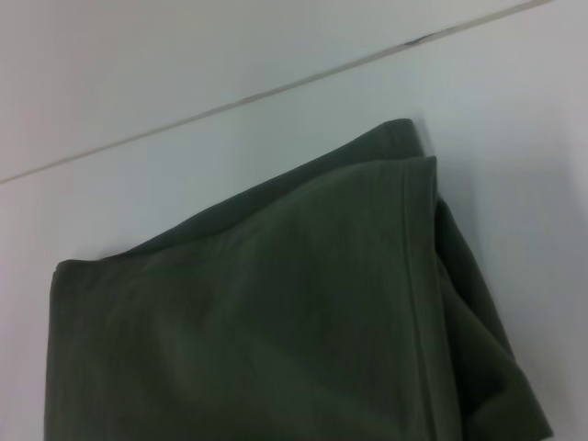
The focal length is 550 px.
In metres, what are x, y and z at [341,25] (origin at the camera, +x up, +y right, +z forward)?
(0.118, 0.025, 0.335)

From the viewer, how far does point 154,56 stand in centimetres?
41.5

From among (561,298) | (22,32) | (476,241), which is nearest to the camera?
(561,298)

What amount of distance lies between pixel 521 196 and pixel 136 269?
22.5 cm

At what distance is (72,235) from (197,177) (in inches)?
4.38

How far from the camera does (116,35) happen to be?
0.449 meters

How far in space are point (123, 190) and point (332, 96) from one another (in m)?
0.161

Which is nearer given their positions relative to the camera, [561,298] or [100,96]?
[561,298]

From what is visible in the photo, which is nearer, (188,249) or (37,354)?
(188,249)

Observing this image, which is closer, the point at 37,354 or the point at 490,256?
the point at 490,256

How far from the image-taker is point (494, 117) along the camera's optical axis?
0.873 ft

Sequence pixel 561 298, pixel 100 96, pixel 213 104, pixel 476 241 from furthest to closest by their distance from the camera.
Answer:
pixel 100 96, pixel 213 104, pixel 476 241, pixel 561 298

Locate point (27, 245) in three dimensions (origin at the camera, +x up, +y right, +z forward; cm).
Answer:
(-1.7, -20.2, 41.7)

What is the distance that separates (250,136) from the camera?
0.342 meters

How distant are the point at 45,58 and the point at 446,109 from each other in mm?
374

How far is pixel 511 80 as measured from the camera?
0.268 metres

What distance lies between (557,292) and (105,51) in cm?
38.0

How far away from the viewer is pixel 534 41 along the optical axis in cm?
26.9

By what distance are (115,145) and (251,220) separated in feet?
0.498

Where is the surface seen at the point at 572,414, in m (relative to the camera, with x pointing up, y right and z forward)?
(-0.072, 0.103, 0.211)

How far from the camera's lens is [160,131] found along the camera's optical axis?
1.266 feet

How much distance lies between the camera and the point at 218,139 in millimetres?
355

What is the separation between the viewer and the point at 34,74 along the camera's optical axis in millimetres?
492
